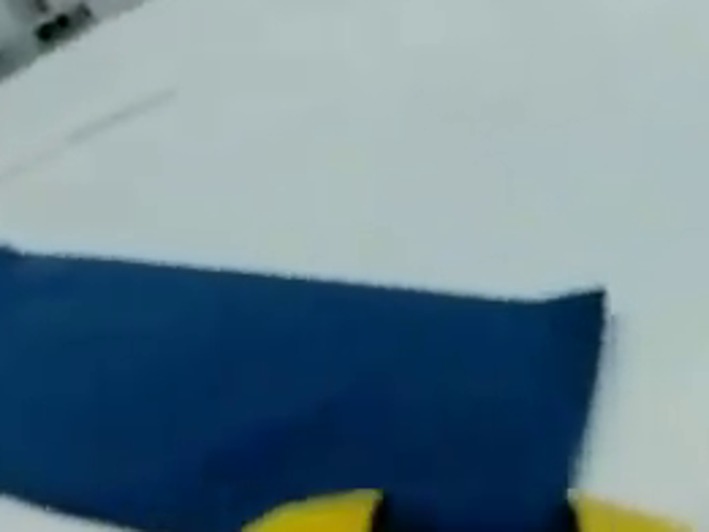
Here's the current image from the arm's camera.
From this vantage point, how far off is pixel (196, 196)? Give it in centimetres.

Looks like 28.5 centimetres.

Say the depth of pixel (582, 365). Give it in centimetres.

The depth is 13.8 centimetres.

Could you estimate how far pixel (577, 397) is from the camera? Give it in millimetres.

Somewhere near 133 millimetres.

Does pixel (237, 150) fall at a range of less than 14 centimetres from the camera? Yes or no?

No

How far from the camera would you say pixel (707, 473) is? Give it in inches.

Around 4.2 inches.

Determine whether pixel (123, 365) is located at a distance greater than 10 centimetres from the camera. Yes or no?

Yes

